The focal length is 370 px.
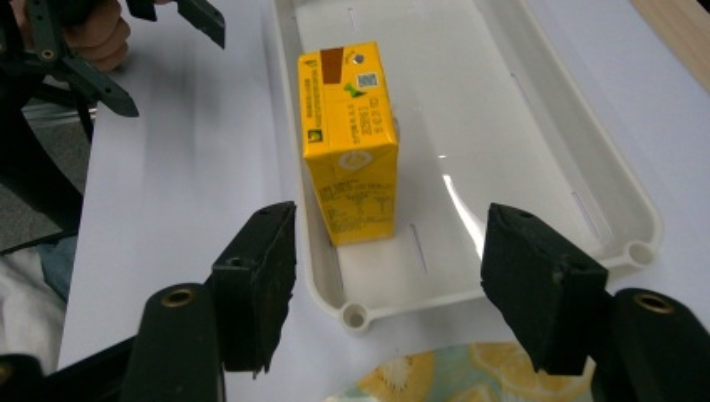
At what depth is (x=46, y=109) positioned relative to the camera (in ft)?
3.706

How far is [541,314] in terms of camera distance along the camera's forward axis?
75 millimetres

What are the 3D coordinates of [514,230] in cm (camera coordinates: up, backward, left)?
(-0.7, -8.4, -3.7)

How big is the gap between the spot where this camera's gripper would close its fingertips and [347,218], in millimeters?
97

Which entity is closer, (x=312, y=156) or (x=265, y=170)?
(x=312, y=156)

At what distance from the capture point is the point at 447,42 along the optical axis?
33.4 centimetres

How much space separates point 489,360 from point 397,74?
24.2cm

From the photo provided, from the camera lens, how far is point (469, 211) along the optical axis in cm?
25.5

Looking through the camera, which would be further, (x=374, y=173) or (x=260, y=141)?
(x=260, y=141)

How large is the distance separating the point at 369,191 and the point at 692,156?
0.859ft

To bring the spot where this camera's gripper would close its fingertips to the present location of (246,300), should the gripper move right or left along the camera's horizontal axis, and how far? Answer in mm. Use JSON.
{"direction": "left", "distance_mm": 29}

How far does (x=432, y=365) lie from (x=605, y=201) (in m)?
0.164

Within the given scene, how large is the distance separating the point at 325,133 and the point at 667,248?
0.244 metres

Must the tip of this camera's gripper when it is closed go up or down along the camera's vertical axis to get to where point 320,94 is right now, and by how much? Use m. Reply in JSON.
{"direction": "up", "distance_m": 0.056}

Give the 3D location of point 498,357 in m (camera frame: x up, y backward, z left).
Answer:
(-0.071, -0.164, -0.065)

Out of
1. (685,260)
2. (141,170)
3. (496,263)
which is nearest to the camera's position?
(496,263)

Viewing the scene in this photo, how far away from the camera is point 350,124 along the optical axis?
0.519ft

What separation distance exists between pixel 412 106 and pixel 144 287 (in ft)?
0.789

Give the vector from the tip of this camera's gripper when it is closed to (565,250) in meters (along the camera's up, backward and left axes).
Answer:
(-0.004, 0.038, -0.034)

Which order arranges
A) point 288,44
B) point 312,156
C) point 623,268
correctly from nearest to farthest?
1. point 312,156
2. point 623,268
3. point 288,44

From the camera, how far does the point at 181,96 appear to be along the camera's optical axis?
0.318 meters

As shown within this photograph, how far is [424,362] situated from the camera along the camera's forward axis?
0.589 feet

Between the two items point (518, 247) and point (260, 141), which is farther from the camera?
point (260, 141)

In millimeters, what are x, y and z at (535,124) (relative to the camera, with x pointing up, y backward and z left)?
(60, -287, -143)

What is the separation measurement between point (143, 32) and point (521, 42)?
35.7cm

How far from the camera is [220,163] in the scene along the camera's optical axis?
286mm

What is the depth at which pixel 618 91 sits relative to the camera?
0.301 metres
